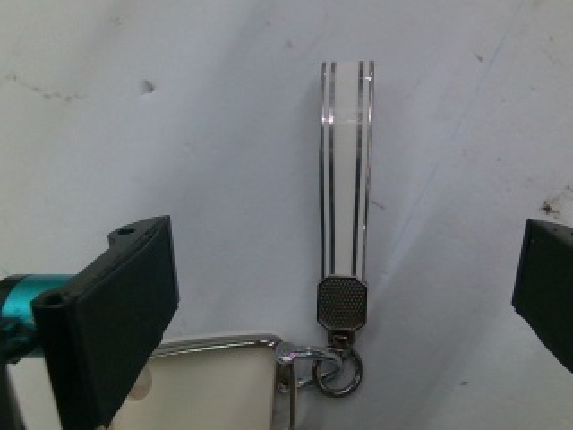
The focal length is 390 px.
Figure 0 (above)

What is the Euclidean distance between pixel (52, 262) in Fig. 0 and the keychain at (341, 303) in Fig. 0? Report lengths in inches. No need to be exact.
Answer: Approximately 4 inches
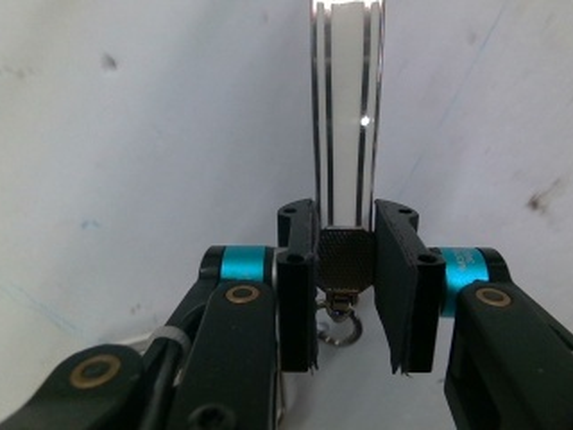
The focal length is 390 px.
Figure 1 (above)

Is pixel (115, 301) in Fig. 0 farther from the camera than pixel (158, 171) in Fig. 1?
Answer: No
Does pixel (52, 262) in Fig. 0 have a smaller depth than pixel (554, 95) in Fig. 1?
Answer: No
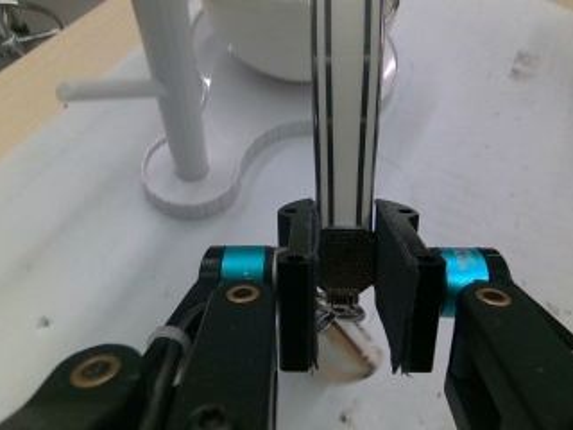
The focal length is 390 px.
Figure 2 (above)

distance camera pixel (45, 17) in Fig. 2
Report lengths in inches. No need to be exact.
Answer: Approximately 45 inches
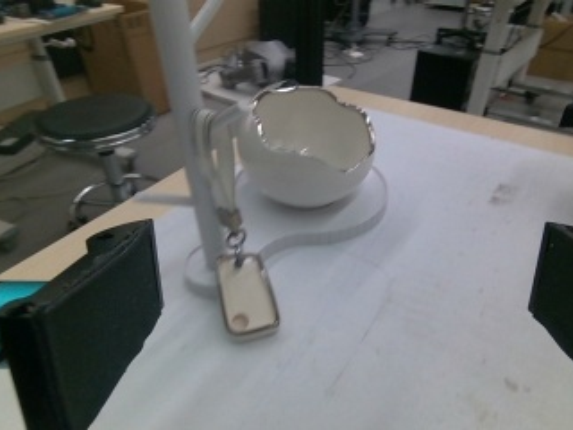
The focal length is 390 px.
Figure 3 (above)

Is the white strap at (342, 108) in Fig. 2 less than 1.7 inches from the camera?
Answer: No
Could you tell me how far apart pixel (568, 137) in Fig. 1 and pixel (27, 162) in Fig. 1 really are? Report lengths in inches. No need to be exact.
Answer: Approximately 7 inches
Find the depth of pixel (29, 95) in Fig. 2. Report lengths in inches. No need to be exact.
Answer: Approximately 12 inches
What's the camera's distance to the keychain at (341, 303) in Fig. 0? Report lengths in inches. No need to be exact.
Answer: Approximately 5 inches
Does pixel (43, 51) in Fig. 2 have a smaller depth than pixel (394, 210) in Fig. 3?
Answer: Yes
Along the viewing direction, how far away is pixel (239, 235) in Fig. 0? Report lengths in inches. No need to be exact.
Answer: Approximately 6 inches
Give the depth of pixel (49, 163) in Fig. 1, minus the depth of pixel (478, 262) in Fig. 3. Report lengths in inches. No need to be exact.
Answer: -8 inches
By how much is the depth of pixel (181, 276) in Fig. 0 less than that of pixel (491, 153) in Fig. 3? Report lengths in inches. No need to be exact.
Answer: 14 inches
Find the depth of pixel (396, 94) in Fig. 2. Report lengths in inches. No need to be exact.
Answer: Approximately 12 inches
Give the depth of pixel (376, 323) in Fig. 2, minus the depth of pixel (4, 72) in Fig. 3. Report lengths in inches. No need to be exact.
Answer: -54 inches
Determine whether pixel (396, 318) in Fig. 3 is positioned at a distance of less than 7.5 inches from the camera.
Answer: No
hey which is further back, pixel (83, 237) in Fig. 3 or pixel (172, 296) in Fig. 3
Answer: Pixel (83, 237) in Fig. 3
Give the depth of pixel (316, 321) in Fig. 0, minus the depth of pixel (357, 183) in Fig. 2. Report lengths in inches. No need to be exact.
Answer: 2 inches
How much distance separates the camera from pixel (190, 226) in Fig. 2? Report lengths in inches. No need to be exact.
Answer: Approximately 9 inches
